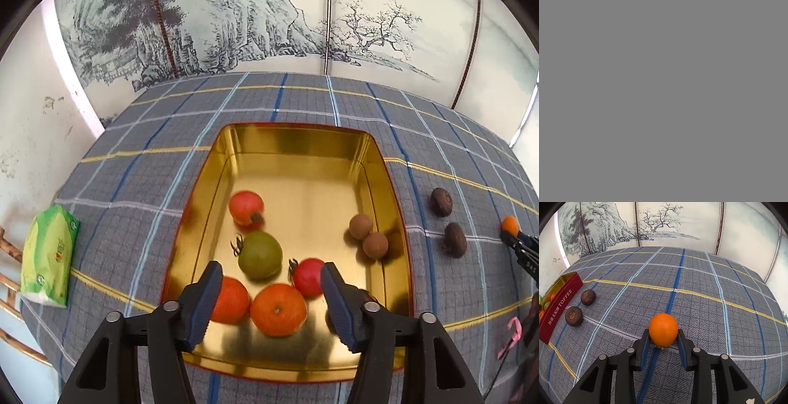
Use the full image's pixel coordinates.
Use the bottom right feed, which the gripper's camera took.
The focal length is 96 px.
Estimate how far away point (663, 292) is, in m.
0.18
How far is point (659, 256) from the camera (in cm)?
30.6
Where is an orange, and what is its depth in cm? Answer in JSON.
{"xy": [663, 329], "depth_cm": 9.9}
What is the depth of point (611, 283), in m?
0.21
